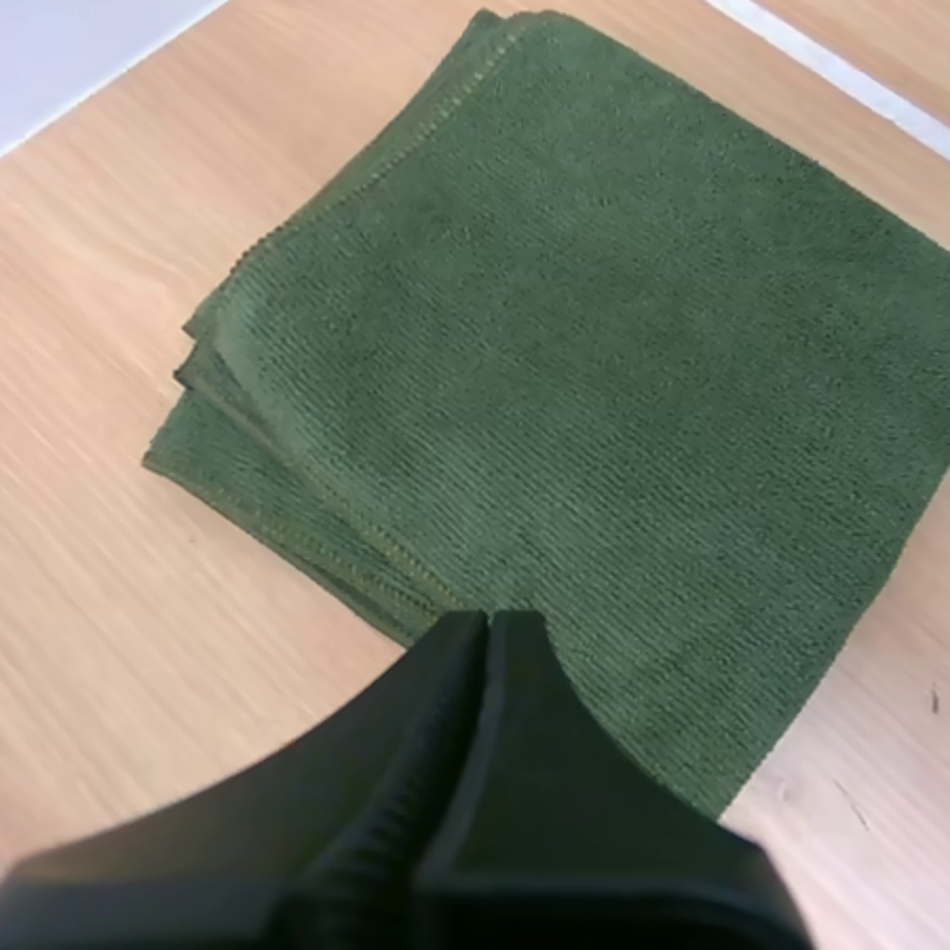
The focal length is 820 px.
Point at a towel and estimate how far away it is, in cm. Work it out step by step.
Pixel: (590, 359)
Edge pixels: (409, 642), (753, 126)
Apparent span = √((753 − 409)² + (642 − 126)²) = 620 px
Actual span ≈ 18.4 cm
Distance = focal length × actual span ÷ apparent span = 820 × 18.4 ÷ 620 = 24.3 cm
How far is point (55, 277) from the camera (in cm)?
27.1
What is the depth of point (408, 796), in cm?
7.2
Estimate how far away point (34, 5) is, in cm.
30.8
